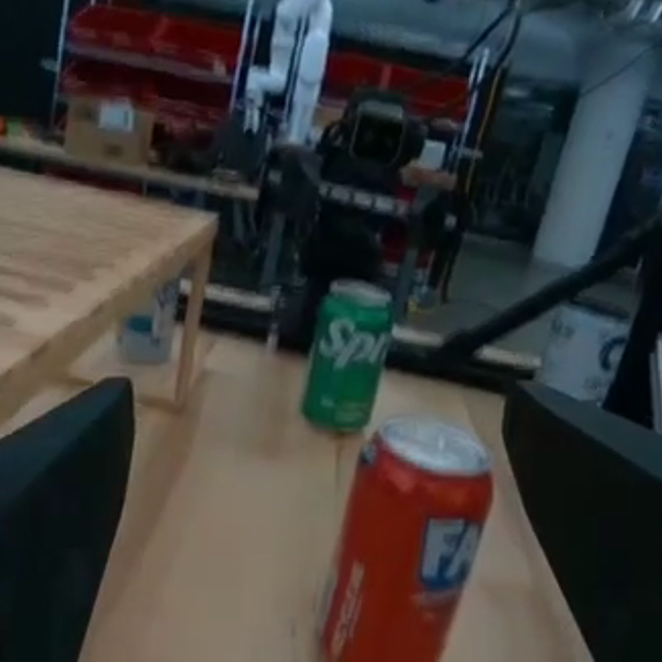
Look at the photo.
**Question:** To reach the blue can at <147, 327>, does the green can at <350, 340> need to go left or right, judging by the image? Return JSON.
**Answer:** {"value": "left"}

**Question:** From the camera's view, to reach the red can at <423, 480>, which way must the blue can at <147, 327> travel horizontally? Return JSON.
**Answer:** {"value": "right"}

**Question:** To head to the blue can at <147, 327>, should the red can at <423, 480> move down or up in the image? Return JSON.
**Answer:** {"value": "up"}

